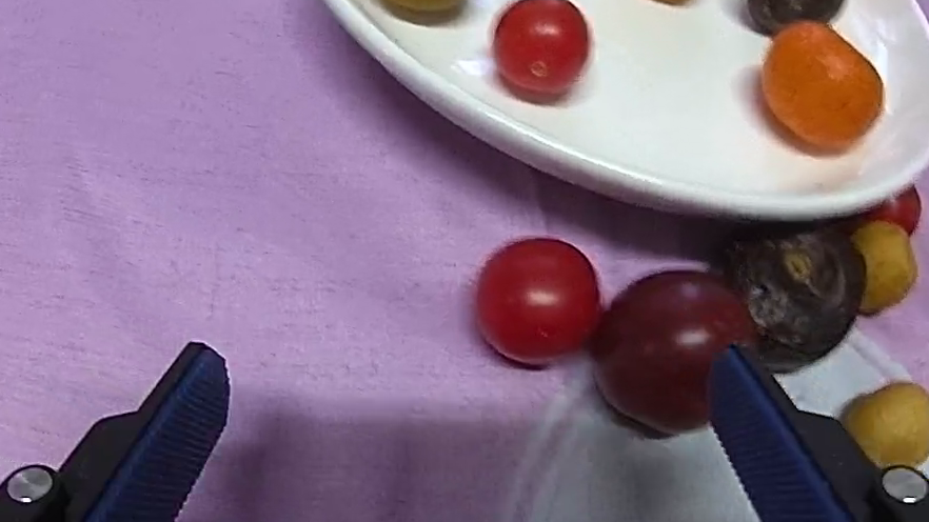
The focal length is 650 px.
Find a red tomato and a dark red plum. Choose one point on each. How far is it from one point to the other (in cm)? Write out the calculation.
Red tomato: at (537, 299), depth: about 13.8 cm
Dark red plum: at (661, 349), depth: about 12.7 cm
Gap in the image plane: about 2.7 cm
Depth gap = 13.8 - 12.7 = 1.1 cm
Total distance = sqrt(gap in the image plane^2 + depth gap^2) = sqrt(2.7^2 + 1.1^2) = 2.9 cm
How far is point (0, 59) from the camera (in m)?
0.18
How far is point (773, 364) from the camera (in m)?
0.15
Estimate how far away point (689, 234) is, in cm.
18.0
